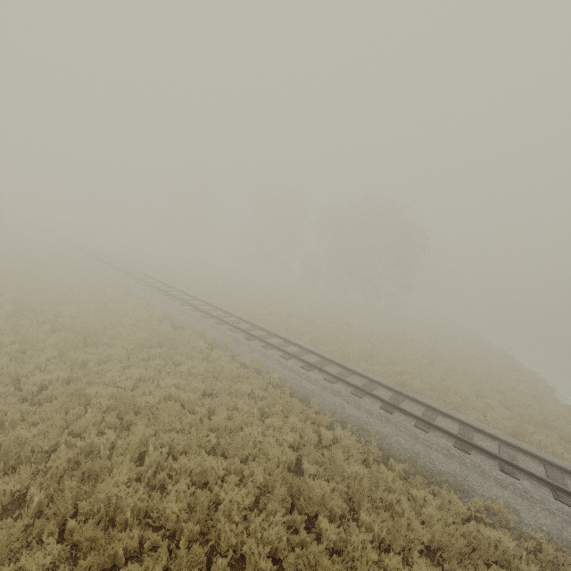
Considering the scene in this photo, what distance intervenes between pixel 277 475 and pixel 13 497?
16.0ft

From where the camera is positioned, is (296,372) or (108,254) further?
(108,254)

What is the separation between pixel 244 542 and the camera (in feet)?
16.1

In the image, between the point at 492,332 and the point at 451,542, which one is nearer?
the point at 451,542

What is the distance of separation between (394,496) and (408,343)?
711 inches

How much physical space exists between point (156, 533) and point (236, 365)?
6.70 meters

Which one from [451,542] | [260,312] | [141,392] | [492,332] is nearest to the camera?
[451,542]

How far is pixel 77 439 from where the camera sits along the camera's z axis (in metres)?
6.56

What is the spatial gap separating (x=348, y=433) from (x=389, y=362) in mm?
9586

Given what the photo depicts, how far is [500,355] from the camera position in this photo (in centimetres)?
2928

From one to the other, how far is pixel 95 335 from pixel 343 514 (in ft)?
34.7

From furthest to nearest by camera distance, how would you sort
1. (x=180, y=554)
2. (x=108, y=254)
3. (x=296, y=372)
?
(x=108, y=254) → (x=296, y=372) → (x=180, y=554)

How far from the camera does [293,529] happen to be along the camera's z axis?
5859 millimetres

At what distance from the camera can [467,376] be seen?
18.3 metres

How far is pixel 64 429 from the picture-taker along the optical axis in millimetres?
7020

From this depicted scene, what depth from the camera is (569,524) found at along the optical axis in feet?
23.4

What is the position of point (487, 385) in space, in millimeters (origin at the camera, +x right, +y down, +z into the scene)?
(12619, 6268, 17828)

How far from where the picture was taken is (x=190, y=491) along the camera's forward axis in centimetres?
571

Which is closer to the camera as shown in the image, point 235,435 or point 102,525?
point 102,525

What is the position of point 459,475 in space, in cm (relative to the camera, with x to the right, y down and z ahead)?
(489, 534, 801)
